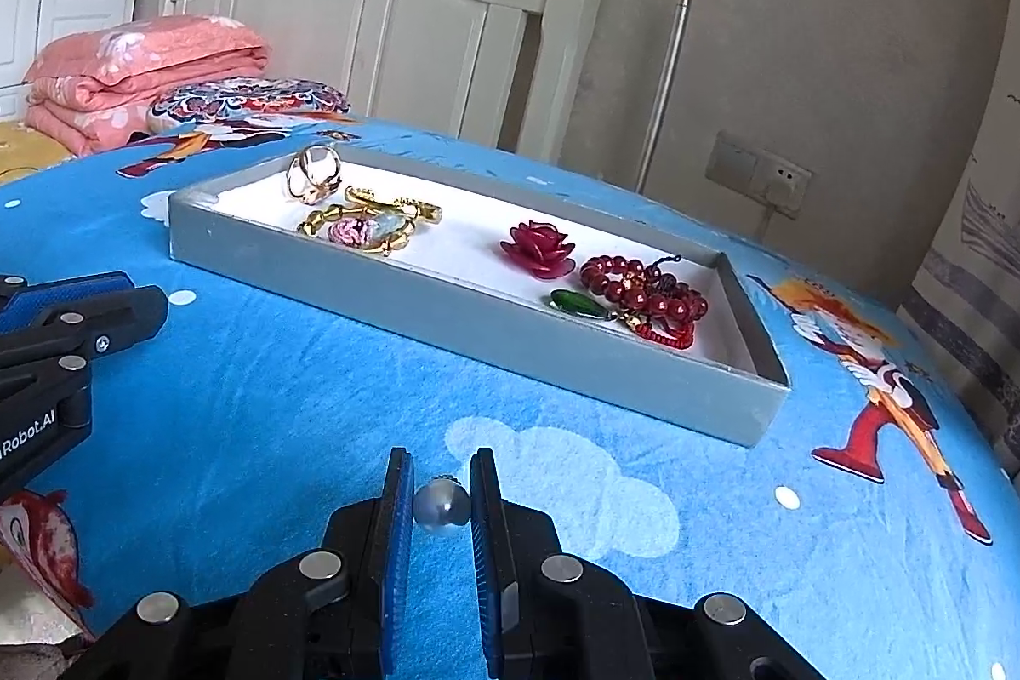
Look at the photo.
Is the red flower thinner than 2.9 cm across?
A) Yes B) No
B

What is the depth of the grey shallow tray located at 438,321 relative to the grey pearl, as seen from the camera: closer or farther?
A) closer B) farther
B

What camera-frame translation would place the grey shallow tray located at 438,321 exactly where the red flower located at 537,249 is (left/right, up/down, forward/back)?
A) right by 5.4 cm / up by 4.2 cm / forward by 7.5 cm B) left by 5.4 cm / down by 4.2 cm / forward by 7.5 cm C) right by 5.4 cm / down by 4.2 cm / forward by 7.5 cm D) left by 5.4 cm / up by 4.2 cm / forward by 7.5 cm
A

